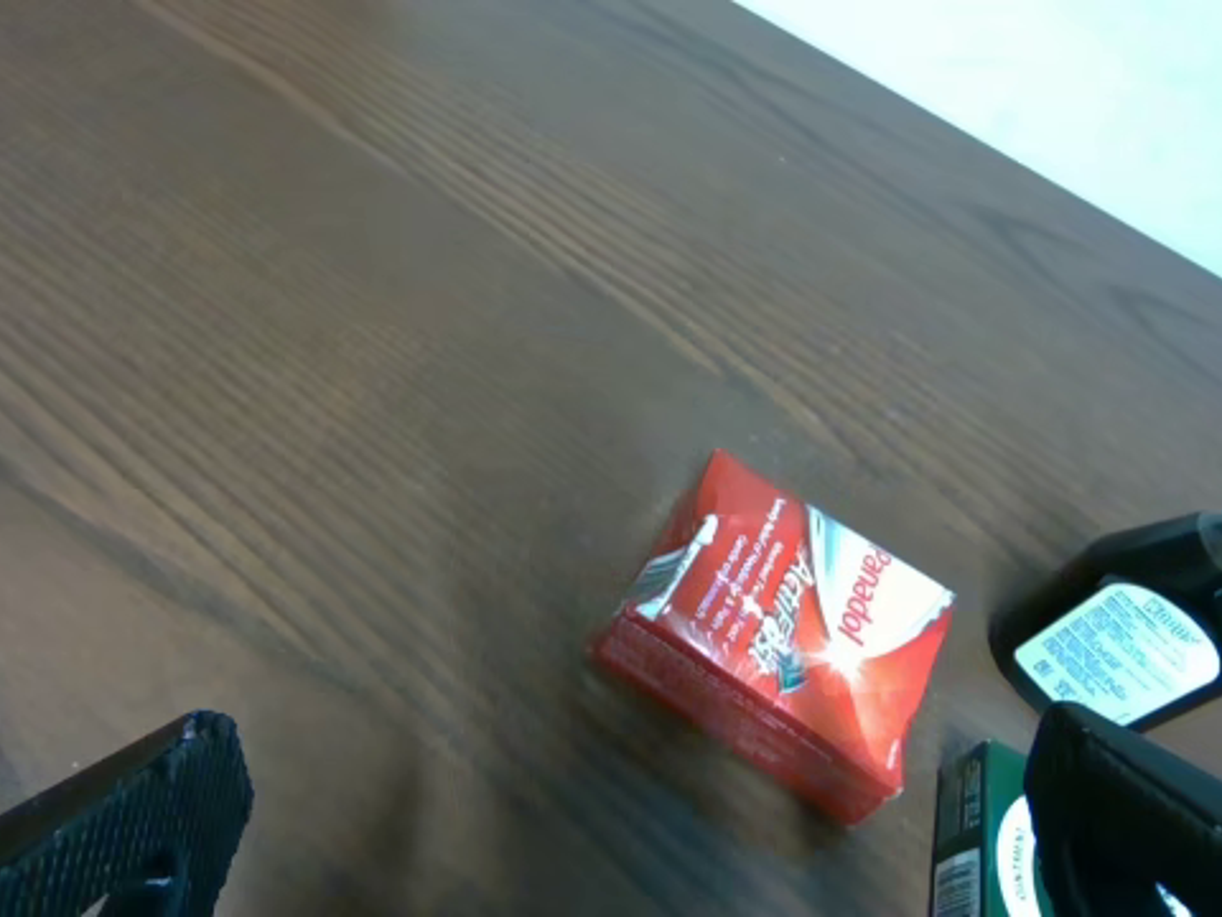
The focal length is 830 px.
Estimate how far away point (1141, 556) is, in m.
0.231
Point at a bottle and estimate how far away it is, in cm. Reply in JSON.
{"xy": [1146, 632], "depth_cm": 23.1}
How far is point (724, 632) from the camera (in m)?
0.214
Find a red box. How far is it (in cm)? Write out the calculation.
Location: (777, 627)
Endpoints: (654, 555), (913, 717)
Size in pixels = sqrt((913 - 654)^2 + (717 - 555)^2) = 305 px
Actual size ≈ 8.1 cm
Depth = focal length * actual size / size in pixels = 830 * 8.1 / 305 = 22.0 cm
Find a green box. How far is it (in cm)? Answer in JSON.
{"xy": [986, 877], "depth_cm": 20.3}
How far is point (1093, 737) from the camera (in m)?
0.083
